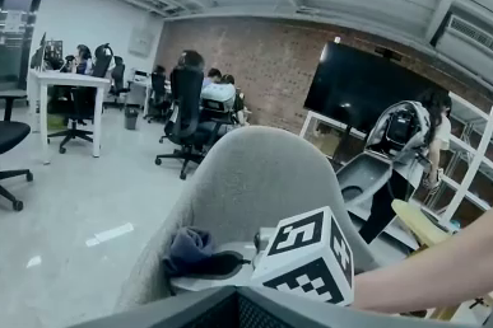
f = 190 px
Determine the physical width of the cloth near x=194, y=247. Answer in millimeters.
43 millimeters
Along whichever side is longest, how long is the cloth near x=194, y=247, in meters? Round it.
0.06 meters
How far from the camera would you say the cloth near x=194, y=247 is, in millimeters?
223 millimeters
